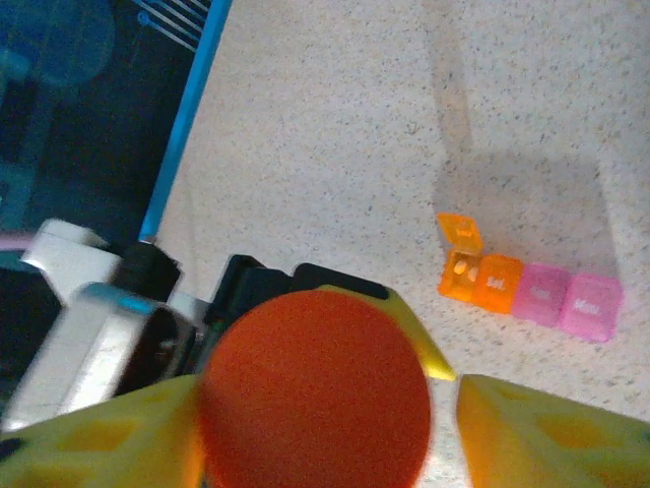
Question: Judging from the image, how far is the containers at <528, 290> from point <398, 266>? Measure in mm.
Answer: Best guess: 119 millimetres.

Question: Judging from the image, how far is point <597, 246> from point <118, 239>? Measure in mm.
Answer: Best guess: 694 millimetres.

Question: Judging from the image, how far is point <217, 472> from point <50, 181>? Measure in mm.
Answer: Best guess: 671 millimetres.

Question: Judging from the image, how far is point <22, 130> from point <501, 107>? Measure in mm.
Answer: Best guess: 622 millimetres.

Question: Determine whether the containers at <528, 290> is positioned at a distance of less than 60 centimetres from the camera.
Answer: yes

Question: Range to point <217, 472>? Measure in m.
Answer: About 0.074 metres from the camera.

